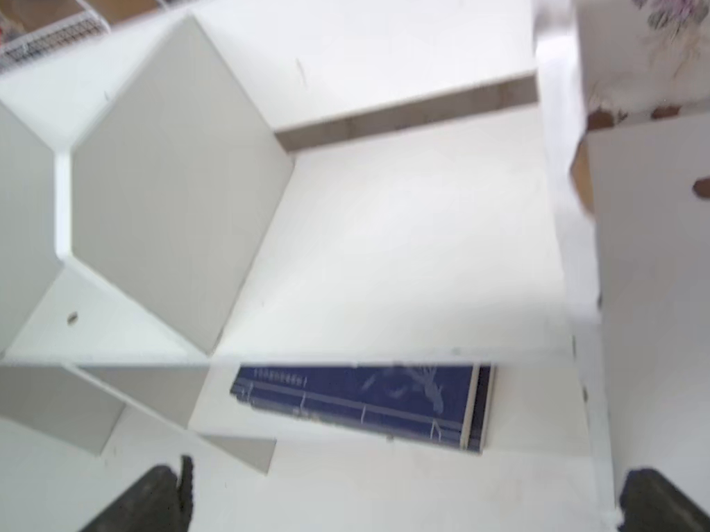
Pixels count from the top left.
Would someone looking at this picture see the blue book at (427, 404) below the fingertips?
No.
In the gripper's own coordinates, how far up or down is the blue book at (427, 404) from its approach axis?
Down 138 mm.
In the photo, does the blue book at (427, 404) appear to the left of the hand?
No.
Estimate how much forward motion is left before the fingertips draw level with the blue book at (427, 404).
156 mm.
